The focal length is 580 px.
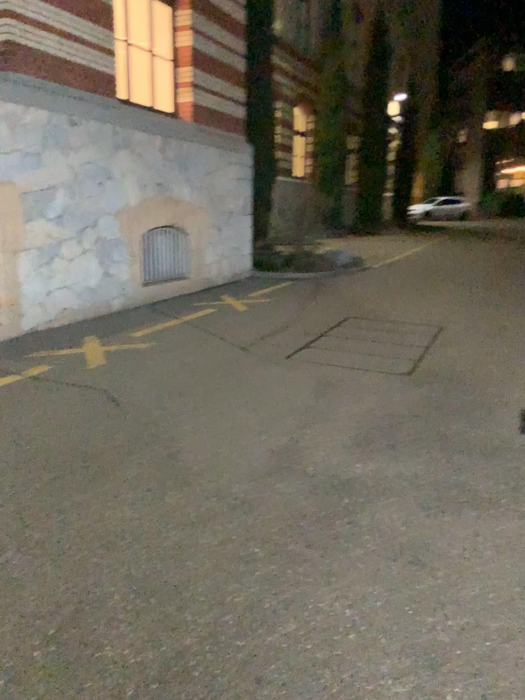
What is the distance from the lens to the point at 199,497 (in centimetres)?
294

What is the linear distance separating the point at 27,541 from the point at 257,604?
1087 mm

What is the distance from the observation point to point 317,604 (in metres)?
2.20

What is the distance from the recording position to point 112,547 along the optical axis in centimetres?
253

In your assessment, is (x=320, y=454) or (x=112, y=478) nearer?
(x=112, y=478)

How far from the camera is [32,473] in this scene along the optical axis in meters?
3.17

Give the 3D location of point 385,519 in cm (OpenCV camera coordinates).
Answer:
(60, 85, 278)

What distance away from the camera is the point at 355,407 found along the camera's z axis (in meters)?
4.15

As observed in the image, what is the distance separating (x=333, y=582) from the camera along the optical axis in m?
2.32

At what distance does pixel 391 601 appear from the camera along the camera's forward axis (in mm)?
2221

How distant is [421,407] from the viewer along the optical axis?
4.16 meters

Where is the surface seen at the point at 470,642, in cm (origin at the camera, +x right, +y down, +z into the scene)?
(73, 105, 203)

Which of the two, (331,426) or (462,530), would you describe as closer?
(462,530)

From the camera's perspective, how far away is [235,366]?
4.83 m

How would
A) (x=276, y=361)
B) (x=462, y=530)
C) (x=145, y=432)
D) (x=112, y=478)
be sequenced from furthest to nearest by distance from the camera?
(x=276, y=361)
(x=145, y=432)
(x=112, y=478)
(x=462, y=530)

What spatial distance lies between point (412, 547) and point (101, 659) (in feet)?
4.51

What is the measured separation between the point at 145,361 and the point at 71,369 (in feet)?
1.97

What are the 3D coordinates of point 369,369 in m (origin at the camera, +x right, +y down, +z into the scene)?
(0.90, 0.22, 4.84)

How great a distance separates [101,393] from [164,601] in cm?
232

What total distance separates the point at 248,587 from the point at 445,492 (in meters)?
1.28

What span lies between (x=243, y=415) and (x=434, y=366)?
6.07ft

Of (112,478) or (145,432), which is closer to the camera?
(112,478)

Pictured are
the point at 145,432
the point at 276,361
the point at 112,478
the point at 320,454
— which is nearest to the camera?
the point at 112,478
